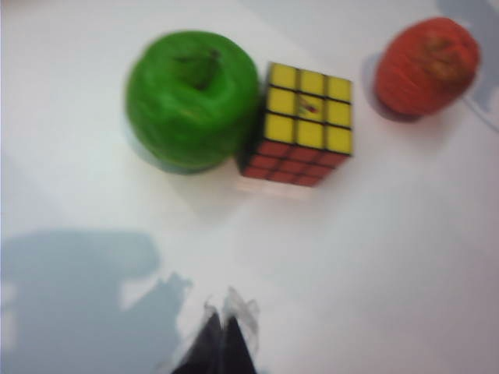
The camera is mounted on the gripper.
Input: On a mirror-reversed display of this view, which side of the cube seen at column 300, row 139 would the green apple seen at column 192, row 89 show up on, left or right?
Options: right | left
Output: right
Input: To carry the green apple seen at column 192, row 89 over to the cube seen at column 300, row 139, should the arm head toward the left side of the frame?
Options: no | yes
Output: no
